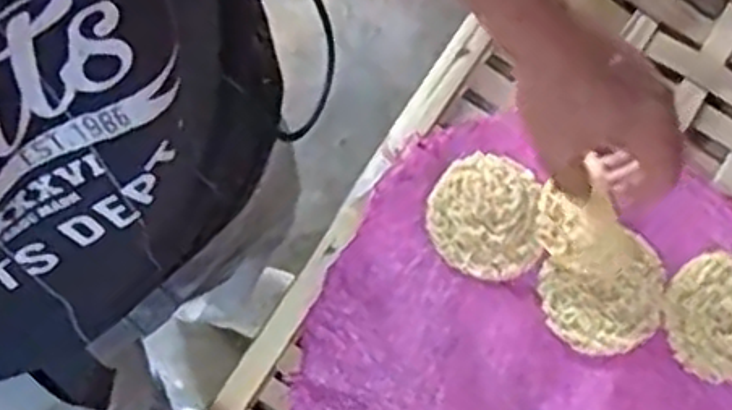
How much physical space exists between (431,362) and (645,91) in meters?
0.212

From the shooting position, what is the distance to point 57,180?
35.5 cm

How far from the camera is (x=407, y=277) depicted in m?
0.612

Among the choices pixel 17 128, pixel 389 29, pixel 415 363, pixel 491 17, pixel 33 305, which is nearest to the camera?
pixel 17 128

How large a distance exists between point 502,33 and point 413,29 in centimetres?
90.5

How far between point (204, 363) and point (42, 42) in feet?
3.575

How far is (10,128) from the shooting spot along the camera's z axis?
0.311m

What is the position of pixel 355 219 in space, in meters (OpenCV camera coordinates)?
(-0.007, 0.010, 0.621)

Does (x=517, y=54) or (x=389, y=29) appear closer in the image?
(x=517, y=54)

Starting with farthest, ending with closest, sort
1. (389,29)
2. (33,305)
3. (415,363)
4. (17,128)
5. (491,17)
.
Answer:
(389,29), (415,363), (491,17), (33,305), (17,128)

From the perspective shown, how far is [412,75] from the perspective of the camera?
4.531 ft

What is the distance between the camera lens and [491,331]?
0.607 m

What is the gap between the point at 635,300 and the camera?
606mm

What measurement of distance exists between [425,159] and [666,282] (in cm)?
17.4

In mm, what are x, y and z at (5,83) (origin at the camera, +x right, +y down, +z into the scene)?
(-111, -37, 293)

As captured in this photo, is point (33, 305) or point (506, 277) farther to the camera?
point (506, 277)

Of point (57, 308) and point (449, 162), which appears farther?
point (449, 162)

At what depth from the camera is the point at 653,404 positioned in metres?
0.592

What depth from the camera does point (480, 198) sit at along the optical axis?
0.620 meters

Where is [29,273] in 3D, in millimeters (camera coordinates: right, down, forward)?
(-140, 28, 391)

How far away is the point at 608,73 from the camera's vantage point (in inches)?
19.97

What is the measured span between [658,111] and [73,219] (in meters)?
0.311

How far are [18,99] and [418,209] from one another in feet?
1.154
